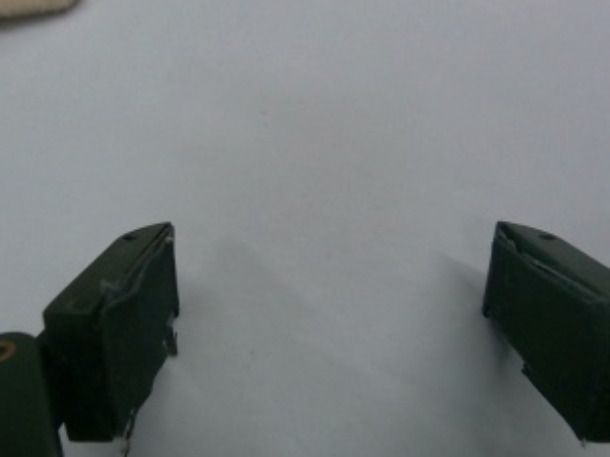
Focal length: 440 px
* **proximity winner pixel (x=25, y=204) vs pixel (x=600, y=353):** pixel (x=600, y=353)
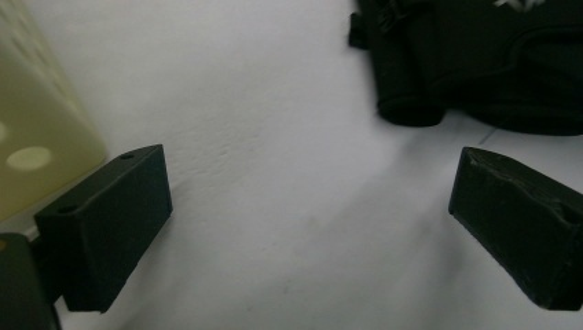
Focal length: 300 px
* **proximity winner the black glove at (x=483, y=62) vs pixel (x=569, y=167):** the black glove at (x=483, y=62)
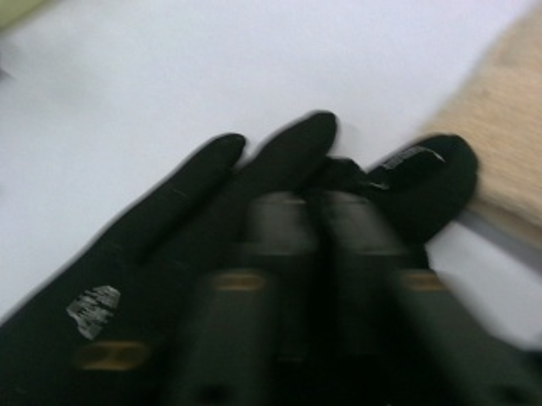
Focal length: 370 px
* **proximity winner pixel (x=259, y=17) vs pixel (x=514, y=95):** pixel (x=514, y=95)
